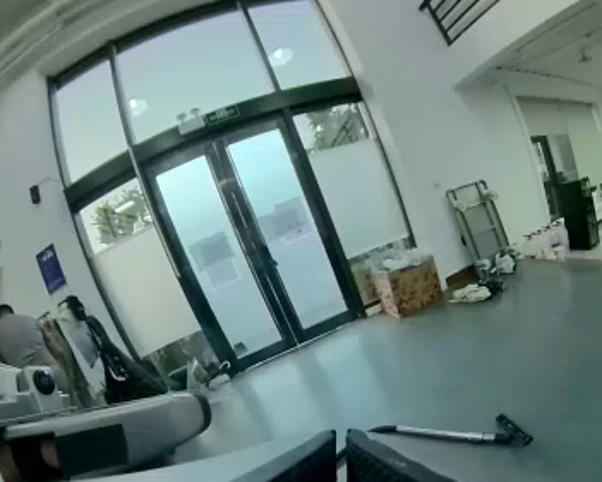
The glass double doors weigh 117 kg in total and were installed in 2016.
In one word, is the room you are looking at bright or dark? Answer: Bright
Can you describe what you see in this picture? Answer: A tilted view of a bright room with a grey floor, tall dark-framed glass doors, a cardboard box by the wall, a person at the left edge and a stick-like tool lying on the floor.
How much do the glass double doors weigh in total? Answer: 117 kg
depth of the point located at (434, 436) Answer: It's about 83 centimetres away.
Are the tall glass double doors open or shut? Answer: Shut
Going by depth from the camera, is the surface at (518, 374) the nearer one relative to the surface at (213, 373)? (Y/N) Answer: Y.
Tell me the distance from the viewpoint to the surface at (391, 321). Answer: Depth: 236 centimetres.
